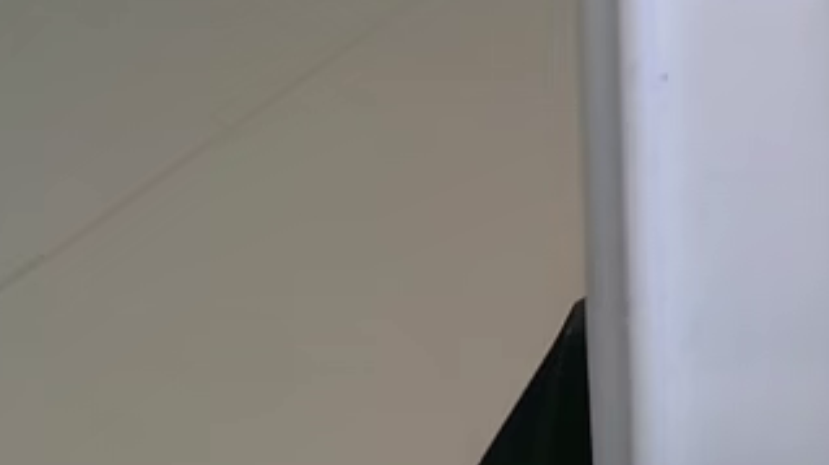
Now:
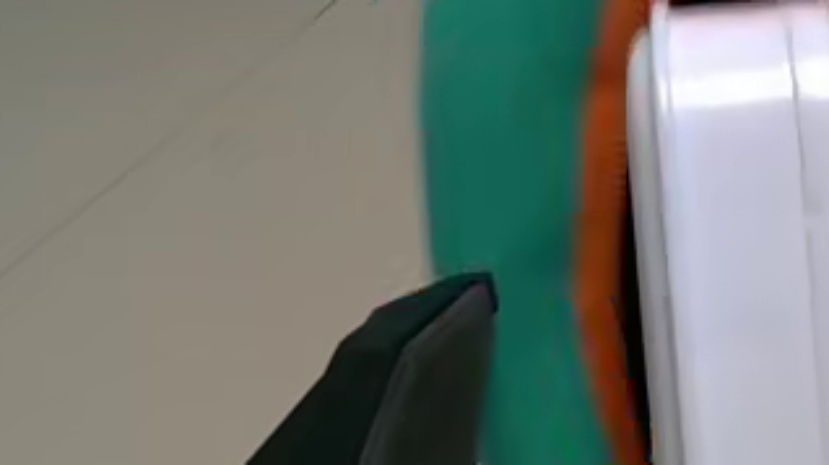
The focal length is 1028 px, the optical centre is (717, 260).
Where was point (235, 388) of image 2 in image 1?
[494, 190]
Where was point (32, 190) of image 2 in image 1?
[316, 27]
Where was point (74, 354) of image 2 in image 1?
[371, 148]
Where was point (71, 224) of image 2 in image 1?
[351, 57]
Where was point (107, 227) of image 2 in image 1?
[380, 63]
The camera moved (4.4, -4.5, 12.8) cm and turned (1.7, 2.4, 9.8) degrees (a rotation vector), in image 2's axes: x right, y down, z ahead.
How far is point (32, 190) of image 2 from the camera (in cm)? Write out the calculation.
In image 1: (316, 27)
Lens distortion: too large to triangulate
Estimated depth ≈ 50.1 cm
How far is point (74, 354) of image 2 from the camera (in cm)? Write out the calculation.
In image 1: (371, 148)
Lens distortion: too large to triangulate
Estimated depth ≈ 39.1 cm
